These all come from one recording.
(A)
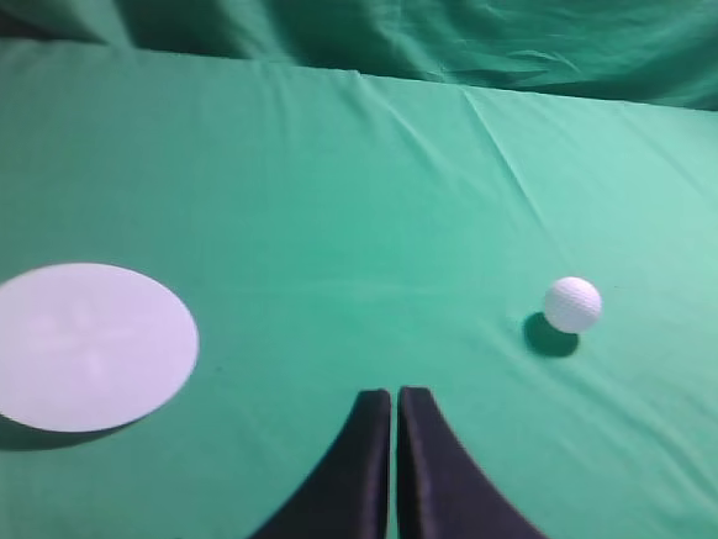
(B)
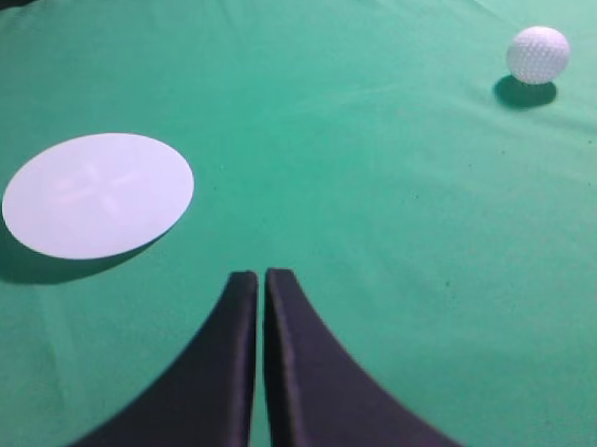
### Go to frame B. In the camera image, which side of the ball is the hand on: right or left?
Left

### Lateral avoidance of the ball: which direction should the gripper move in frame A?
Left

